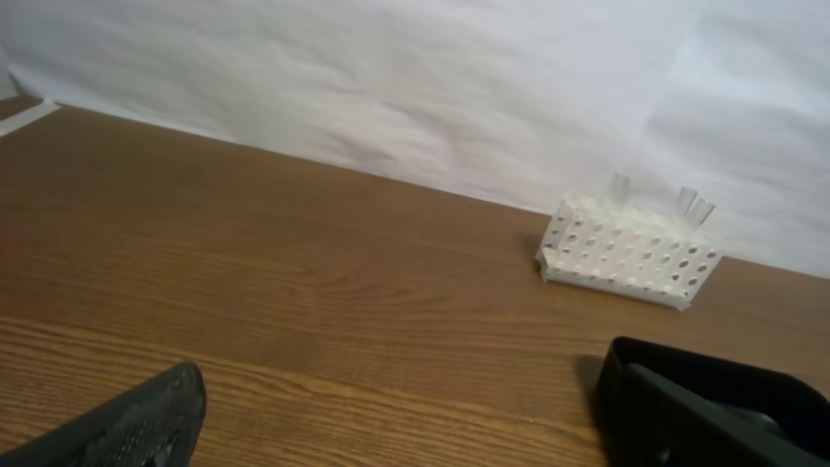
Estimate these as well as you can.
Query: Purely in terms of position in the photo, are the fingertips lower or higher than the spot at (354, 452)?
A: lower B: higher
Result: B
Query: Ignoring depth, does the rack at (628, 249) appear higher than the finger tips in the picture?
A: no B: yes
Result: B
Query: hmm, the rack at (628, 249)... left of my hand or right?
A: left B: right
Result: B
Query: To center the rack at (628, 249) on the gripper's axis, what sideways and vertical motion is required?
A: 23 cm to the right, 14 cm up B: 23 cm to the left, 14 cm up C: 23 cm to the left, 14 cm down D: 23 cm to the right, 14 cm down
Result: D
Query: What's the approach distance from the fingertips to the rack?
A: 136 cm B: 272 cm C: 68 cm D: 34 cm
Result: D
